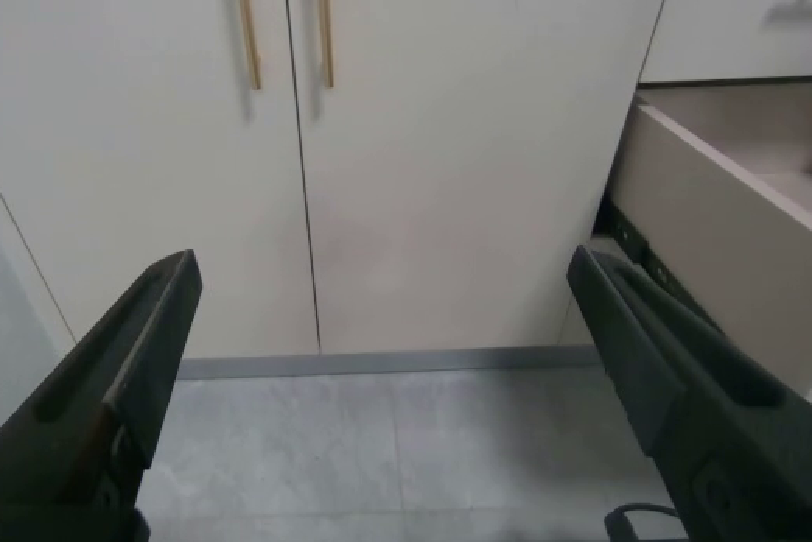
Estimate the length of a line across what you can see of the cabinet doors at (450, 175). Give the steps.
Physical size: about 40.9 cm
Endpoints: (305, 175), (605, 175)
Size in pixels = 605 - 305 = 300 px
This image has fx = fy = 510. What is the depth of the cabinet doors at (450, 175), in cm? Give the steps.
Depth = focal length * physical size / size in pixels = 510 * 40.9 / 300 = 69.5 cm
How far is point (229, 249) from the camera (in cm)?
73.4
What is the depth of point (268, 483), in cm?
81.5
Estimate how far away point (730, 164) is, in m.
0.505
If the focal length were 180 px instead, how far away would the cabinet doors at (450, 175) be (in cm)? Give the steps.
Depth = focal length * physical size / size in pixels = 180 * 40.9 / 300 = 24.5 cm
